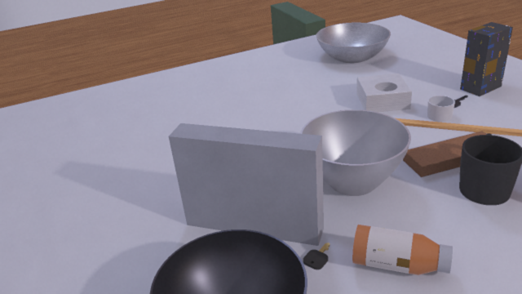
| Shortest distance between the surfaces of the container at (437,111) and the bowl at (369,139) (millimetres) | 160 |
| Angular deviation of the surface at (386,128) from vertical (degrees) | 20 |
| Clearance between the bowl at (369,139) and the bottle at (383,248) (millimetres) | 69 |
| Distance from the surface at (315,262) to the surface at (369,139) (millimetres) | 233 |
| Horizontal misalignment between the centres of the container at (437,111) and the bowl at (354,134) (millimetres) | 249 |
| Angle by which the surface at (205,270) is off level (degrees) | 53 |
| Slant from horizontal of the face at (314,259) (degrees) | 2 |
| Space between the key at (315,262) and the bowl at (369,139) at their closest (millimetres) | 84 |
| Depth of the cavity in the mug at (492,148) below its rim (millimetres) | 60 |
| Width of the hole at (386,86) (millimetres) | 40 |
